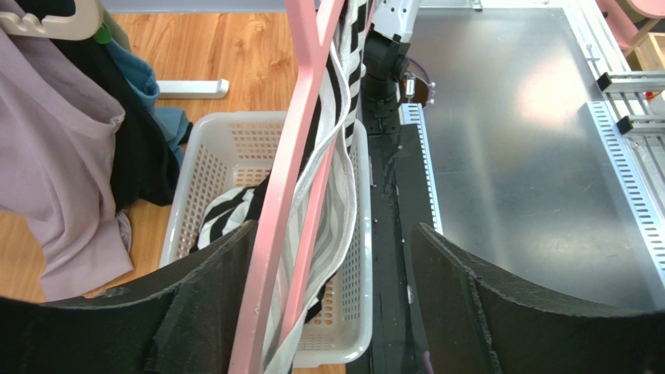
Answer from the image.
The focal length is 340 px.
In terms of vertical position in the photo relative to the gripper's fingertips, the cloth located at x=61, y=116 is further up.
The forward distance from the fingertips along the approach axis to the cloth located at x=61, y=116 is 7.2 in.
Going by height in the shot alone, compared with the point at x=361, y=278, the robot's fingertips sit higher.
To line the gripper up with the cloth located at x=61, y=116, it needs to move 10.7 in left.
